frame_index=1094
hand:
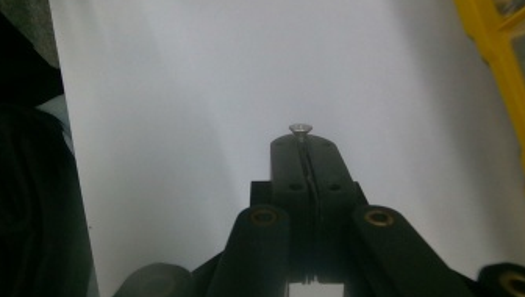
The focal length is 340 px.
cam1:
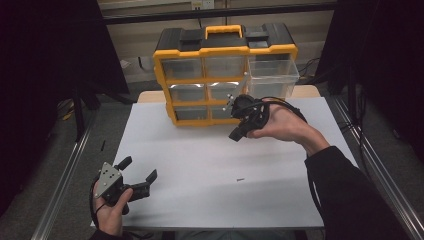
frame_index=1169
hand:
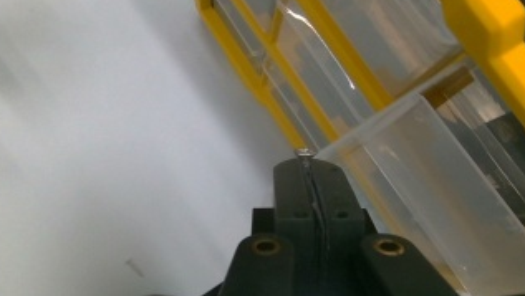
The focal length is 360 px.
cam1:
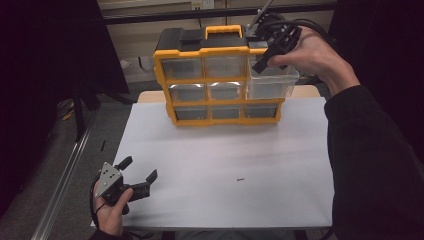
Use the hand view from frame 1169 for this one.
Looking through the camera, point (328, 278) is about 80 mm away.
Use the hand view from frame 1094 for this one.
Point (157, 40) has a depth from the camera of 306 mm.
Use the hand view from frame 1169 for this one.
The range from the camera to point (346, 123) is 291 mm.
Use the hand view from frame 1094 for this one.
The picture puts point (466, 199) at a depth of 275 mm.
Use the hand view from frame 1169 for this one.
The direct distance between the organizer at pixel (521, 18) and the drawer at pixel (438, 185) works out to 80 mm.
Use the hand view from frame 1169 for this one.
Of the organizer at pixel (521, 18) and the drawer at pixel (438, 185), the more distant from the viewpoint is the drawer.
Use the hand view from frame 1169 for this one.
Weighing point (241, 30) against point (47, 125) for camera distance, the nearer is point (241, 30).
